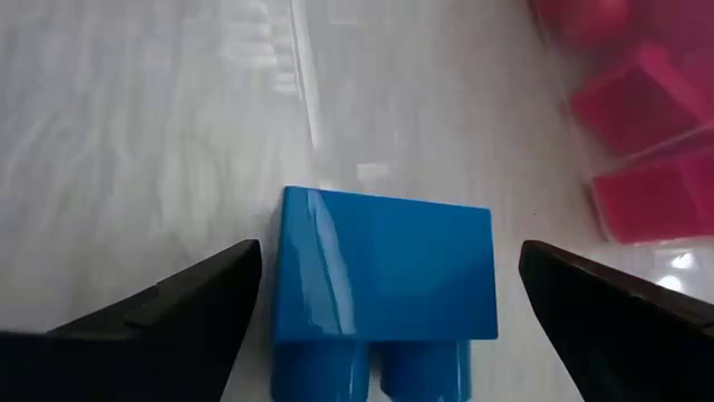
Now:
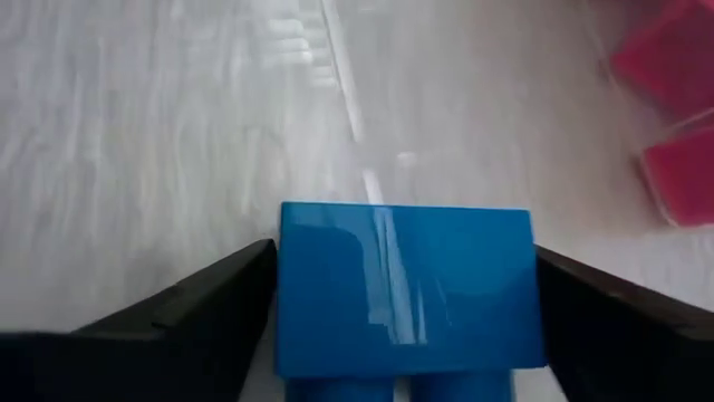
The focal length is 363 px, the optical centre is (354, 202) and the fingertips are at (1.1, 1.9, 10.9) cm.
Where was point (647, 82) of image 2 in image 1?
[597, 124]
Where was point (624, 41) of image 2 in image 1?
[581, 90]
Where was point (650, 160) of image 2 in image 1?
[598, 186]
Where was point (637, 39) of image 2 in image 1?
[591, 90]
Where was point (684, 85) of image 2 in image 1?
[624, 129]
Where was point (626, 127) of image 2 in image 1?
[580, 159]
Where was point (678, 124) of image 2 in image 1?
[622, 159]
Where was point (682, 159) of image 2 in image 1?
[621, 188]
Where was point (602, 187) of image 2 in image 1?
[559, 206]
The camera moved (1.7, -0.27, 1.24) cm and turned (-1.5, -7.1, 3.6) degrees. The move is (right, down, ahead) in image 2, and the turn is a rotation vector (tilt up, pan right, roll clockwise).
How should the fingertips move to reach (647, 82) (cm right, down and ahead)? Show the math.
In image 1: (597, 124)
Lens distortion: small
Without the rotation = (597, 124) rotated by (1.5, 7.1, -3.6) degrees = (664, 87)
Parallax in x = 664 - 647 = 17 px
Pixels from centre = 664 - 354 = 310 px
Depth = (focal length * move right - pixels from centre * move ahead) / parallax = (363 * 1.7 - 310 * 1.24) / 17 = (617.1 - 384.4) / 17 = 232.7 / 17 = 13.7 cm
Right of the camera ≈ 11.2 cm
Down from the camera ≈ -4.6 cm
Offset = (right, down, depth) - fingertips = (11.2, -4.6, 13.7) - (1.1, 1.9, 10.9) = (10.1, -6.5, 2.8) cm
Is that point where the fingertips would close? no
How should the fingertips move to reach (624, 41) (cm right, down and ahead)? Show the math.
In image 1: (581, 90)
Lens distortion: small
Without the rotation = (581, 90) rotated by (1.5, 7.1, -3.6) degrees = (643, 52)
Parallax in x = 643 - 624 = 19 px
Pixels from centre = 643 - 354 = 289 px
Depth = (focal length * move right - pixels from centre * move ahead) / parallax = (363 * 1.7 - 289 * 1.24) / 19 = (617.1 - 358.36) / 19 = 258.74 / 19 = 13.6 cm
Right of the camera ≈ 10.3 cm
Down from the camera ≈ -6.1 cm
Offset = (right, down, depth) - fingertips = (10.3, -6.1, 13.6) - (1.1, 1.9, 10.9) = (9.2, -8.0, 2.7) cm
Is that point where the fingertips would close? no
